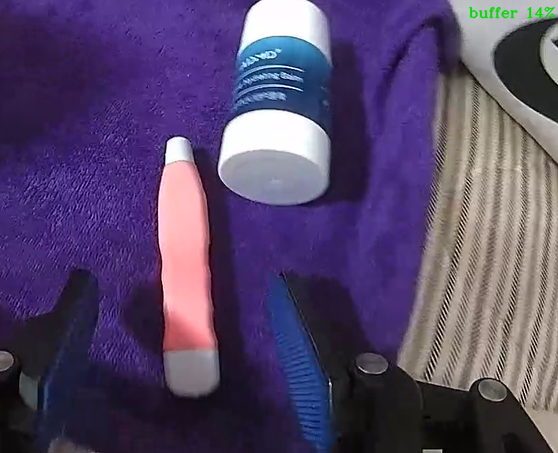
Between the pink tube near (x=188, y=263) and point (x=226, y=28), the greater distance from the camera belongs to point (x=226, y=28).
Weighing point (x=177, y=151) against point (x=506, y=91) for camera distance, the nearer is point (x=177, y=151).
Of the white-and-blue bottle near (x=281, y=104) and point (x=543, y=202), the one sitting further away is point (x=543, y=202).
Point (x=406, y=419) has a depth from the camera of 7 cm.
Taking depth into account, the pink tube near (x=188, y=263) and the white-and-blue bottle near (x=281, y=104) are 6 cm apart.
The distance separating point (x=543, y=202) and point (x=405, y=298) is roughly 12 cm.
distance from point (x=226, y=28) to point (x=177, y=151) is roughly 8 cm
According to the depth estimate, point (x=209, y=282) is 13 cm from the camera.
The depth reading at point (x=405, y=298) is 11 cm.
